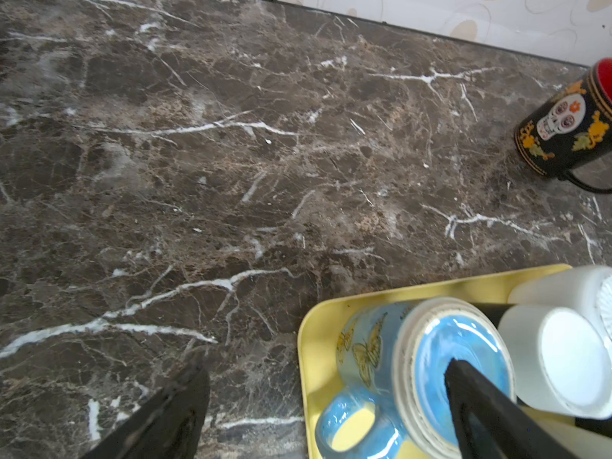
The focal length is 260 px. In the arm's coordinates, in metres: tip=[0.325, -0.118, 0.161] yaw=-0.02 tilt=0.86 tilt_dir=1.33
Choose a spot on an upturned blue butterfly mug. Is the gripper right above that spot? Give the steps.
Upturned blue butterfly mug: at (366, 349)
Where the gripper would land: (285, 353)
Error right in the picture ≈ 0.048 m
Error up in the picture ≈ 0.005 m
Picture right, in the arm's axes = (cos(yaw), sin(yaw)) = (cos(-0.02), sin(-0.02)) = (1.000, -0.020)
Picture up, in the arm's axes = (-sin(yaw), cos(yaw)) = (0.020, 1.000)
Move = error right × picture right + error up × picture up = 0.048 × (1.000, -0.020) + 0.005 × (0.020, 1.000) = (0.048, 0.004) m
Goal = tip + move = (0.325, -0.118) + (0.048, 0.004) = (0.373, -0.114) m
Length of the move = √(0.048² + 0.004²) = 0.048 m
Lined up (within 0.02 m)? 0.048 ≥ 0.02, so no
